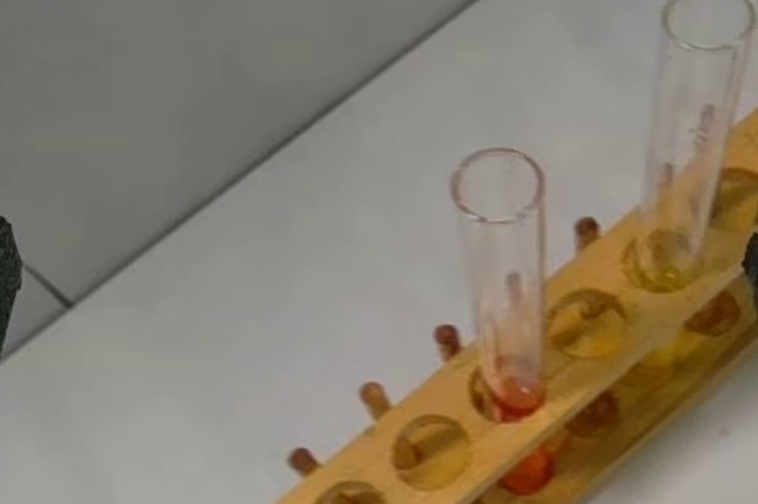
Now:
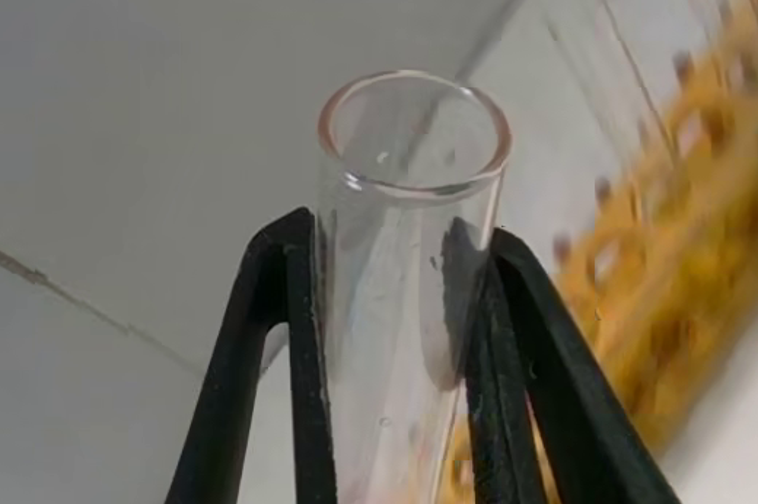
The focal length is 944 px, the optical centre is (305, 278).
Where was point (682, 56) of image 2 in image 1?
hidden
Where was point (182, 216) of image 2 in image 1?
[58, 76]
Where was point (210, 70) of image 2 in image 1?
out of view
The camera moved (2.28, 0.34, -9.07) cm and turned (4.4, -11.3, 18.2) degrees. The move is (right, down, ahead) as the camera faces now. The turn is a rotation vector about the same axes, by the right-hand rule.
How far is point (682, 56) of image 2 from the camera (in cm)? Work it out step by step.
Match in image 1: hidden, so can't triangulate
Depth by eye ≈ 46.2 cm
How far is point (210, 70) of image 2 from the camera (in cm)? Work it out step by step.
Match in image 1: out of view, so can't triangulate
Depth by eye ≈ 44.7 cm
